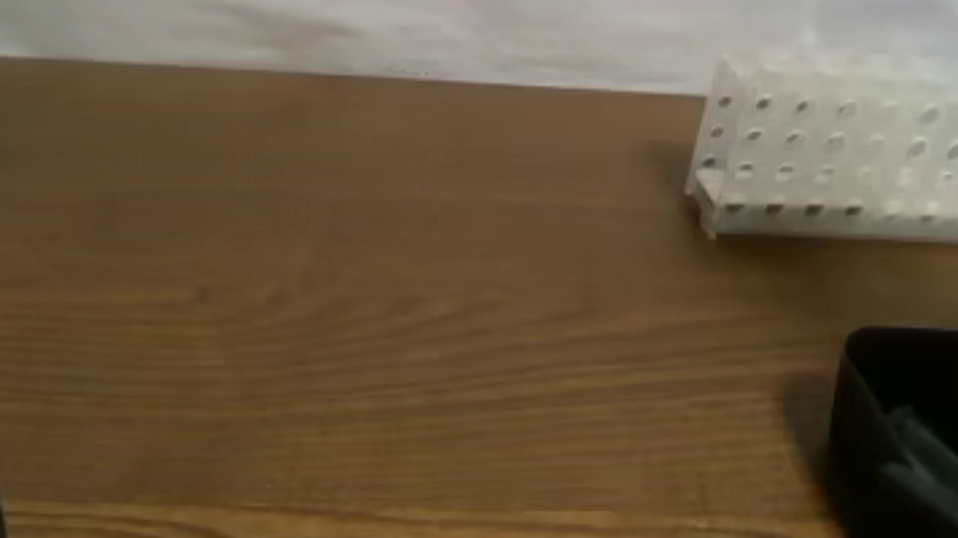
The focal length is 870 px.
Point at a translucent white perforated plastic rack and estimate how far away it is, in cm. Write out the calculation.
Location: (854, 143)
Edge pixels: (877, 237), (885, 60)
Size in the image = sqrt((885 - 877)^2 + (237 - 60)^2) = 177 px
Physical size: about 9.7 cm
Distance = focal length * physical size / size in the image = 870 * 9.7 / 177 = 47.7 cm
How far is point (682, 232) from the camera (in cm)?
47.8
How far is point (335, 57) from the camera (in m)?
0.629
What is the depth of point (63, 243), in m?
0.431
